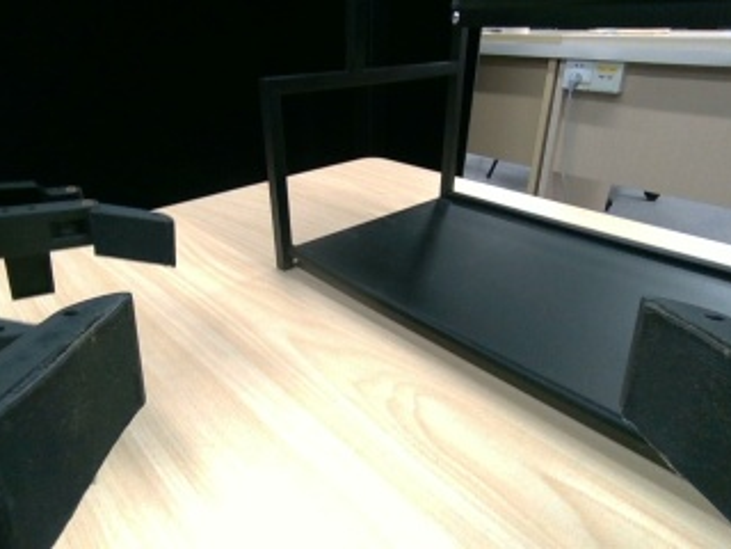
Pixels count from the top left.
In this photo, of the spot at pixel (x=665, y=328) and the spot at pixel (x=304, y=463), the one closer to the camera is the spot at pixel (x=665, y=328).
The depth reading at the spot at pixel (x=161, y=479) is 21.7 centimetres.
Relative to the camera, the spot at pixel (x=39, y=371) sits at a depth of 6.3 centimetres.
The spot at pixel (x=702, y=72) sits 128.5 centimetres from the camera.
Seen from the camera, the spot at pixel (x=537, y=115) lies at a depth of 157.9 centimetres.
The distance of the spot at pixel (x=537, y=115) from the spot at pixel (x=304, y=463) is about 157.4 centimetres.
